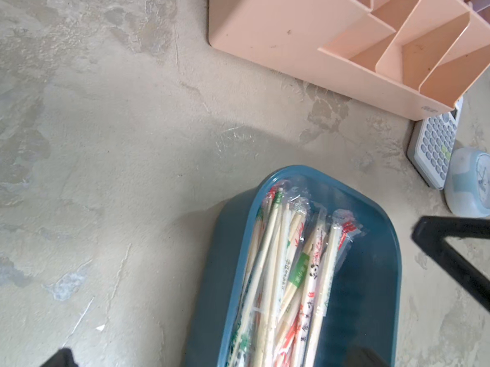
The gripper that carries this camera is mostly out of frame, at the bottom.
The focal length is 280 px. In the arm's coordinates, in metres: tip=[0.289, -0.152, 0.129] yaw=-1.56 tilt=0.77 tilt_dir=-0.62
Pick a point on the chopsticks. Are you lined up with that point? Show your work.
Chopsticks: pixel (282, 309)
Where the gripper would land if lowered straight down: (138, 303)
Error right in the picture ≈ 0.114 m
Error up in the picture ≈ -0.012 m
Picture right, in the arm's axes = (cos(yaw), sin(yaw)) = (cos(-1.56), sin(-1.56)) = (0.011, -1.000)
Picture up, in the arm's axes = (-sin(yaw), cos(yaw)) = (1.000, 0.011)
Move = error right * picture right + error up * picture up = 0.114 * (0.011, -1.000) + (-0.012) * (1.000, 0.011) = (-0.011, -0.114) m
Target = tip + move = (0.289, -0.152) + (-0.011, -0.114) = (0.278, -0.266) m
Length of the move = sqrt((-0.011)^2 + (-0.114)^2) = 0.115 m
Lined up (within 0.02 m)? 0.115 >= 0.02, so no
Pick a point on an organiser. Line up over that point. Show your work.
Organiser: pixel (282, 29)
Where the gripper would land if lowered straight down: (138, 303)
Error right in the picture ≈ 0.084 m
Error up in the picture ≈ 0.186 m
Picture right, in the arm's axes = (cos(yaw), sin(yaw)) = (cos(-1.56), sin(-1.56)) = (0.011, -1.000)
Picture up, in the arm's axes = (-sin(yaw), cos(yaw)) = (1.000, 0.011)
Move = error right * picture right + error up * picture up = 0.084 * (0.011, -1.000) + 0.186 * (1.000, 0.011) = (0.187, -0.082) m
Target = tip + move = (0.289, -0.152) + (0.187, -0.082) = (0.476, -0.234) m
Length of the move = sqrt(0.187^2 + (-0.082)^2) = 0.204 m
Lined up to begin with (within 0.02 m)? 0.204 >= 0.02, so no
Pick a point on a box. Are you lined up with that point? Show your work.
Box: pixel (368, 266)
Where the gripper would land if lowered straight down: (138, 303)
Error right in the picture ≈ 0.189 m
Error up in the picture ≈ 0.020 m
Picture right, in the arm's axes = (cos(yaw), sin(yaw)) = (cos(-1.56), sin(-1.56)) = (0.011, -1.000)
Picture up, in the arm's axes = (-sin(yaw), cos(yaw)) = (1.000, 0.011)
Move = error right * picture right + error up * picture up = 0.189 * (0.011, -1.000) + 0.020 * (1.000, 0.011) = (0.022, -0.189) m
Target = tip + move = (0.289, -0.152) + (0.022, -0.189) = (0.311, -0.341) m
Length of the move = sqrt(0.022^2 + (-0.189)^2) = 0.190 m
Lined up (within 0.02 m)? 0.190 >= 0.02, so no
